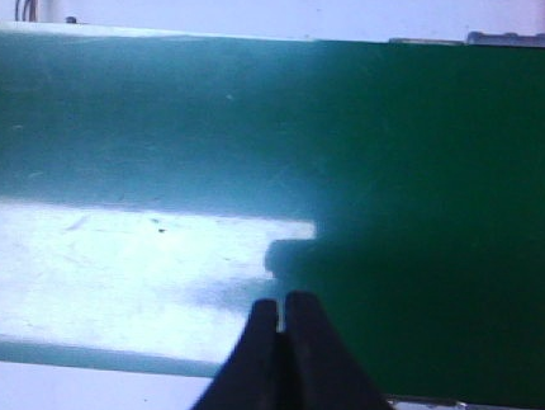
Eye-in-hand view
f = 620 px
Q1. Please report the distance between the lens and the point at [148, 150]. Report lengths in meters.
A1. 0.272

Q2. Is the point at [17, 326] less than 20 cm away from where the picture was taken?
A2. nope

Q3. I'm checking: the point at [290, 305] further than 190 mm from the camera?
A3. nope

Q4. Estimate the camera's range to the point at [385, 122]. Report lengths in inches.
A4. 10.5

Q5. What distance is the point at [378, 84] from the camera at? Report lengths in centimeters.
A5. 26.7

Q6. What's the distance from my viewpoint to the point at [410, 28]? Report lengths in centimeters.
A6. 34.1

